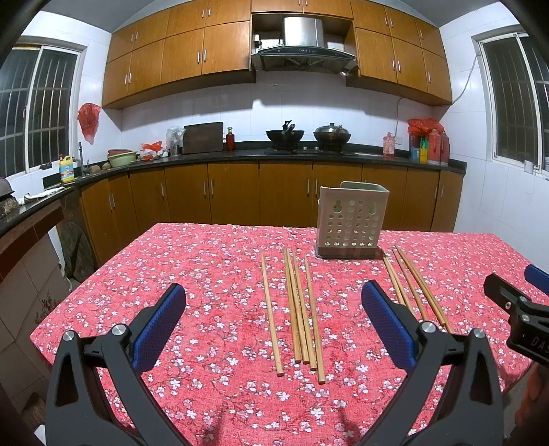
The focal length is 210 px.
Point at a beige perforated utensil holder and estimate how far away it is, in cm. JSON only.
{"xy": [349, 219], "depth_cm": 37.7}
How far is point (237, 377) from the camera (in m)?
0.176
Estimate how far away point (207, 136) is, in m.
1.856
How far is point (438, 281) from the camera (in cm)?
30.3
